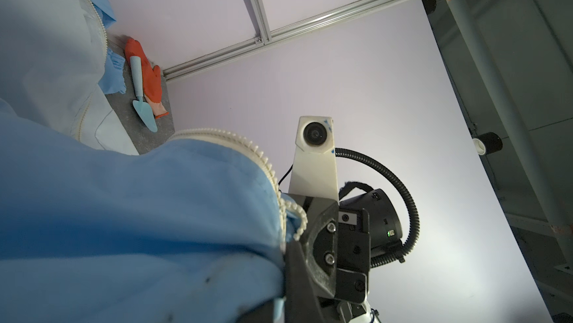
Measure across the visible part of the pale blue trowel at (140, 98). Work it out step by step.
Real span ≈ 18.1 cm
Edge pixels: (130, 56), (147, 127)
Span in the image = √((147 - 130)² + (127 - 56)²) = 73 px
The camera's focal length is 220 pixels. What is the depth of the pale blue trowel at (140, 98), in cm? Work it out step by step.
Distance from the camera = focal length × real span / span in the image = 220 × 18.1 / 73 = 54.5 cm
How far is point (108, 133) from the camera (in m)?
0.43
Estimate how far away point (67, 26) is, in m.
0.26
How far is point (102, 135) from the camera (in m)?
0.41
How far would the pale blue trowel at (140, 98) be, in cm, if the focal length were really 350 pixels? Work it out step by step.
Distance from the camera = focal length × real span / span in the image = 350 × 18.1 / 73 = 86.8 cm
